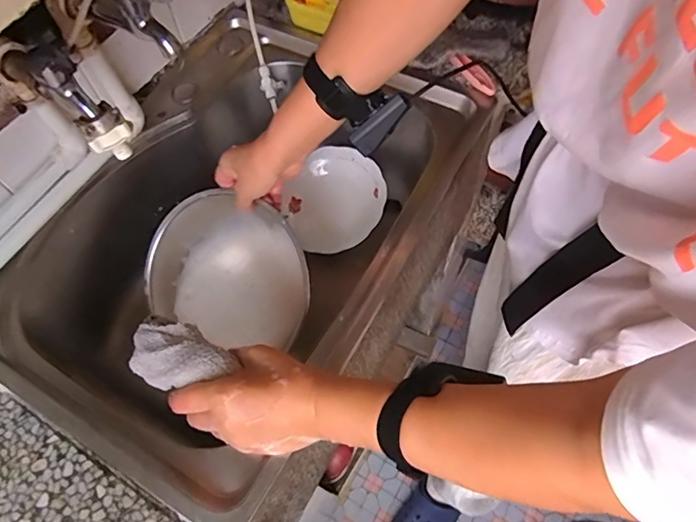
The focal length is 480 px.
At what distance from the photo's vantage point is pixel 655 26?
224mm

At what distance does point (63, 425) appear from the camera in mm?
451

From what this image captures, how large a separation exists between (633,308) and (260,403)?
0.311 meters

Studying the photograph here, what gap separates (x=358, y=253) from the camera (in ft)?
2.326

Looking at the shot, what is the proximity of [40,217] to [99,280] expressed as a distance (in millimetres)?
144

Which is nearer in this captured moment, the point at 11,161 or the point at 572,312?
the point at 572,312

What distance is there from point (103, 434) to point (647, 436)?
443 mm

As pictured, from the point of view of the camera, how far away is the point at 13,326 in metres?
0.502

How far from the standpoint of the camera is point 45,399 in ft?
1.512

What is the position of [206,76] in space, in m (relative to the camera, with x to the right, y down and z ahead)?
(-0.193, -0.251, 0.666)

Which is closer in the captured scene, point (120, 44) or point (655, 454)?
point (655, 454)

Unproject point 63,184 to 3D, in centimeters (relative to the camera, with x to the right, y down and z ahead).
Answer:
(-33.4, -8.9, 56.5)

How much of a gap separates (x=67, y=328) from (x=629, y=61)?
27.05 inches

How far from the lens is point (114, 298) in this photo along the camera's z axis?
0.706 meters

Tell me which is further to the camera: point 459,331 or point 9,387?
point 459,331

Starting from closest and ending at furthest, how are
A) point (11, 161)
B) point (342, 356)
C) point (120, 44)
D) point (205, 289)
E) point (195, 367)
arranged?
point (195, 367) → point (342, 356) → point (11, 161) → point (120, 44) → point (205, 289)

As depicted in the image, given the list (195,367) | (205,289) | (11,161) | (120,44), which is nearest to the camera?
(195,367)

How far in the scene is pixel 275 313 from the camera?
27.22 inches

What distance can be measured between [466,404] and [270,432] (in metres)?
0.179

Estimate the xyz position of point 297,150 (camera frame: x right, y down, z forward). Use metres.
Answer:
(-0.054, -0.118, 0.520)

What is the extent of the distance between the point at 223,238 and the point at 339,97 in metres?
0.304

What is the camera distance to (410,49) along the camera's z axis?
0.422m

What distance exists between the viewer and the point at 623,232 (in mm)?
267
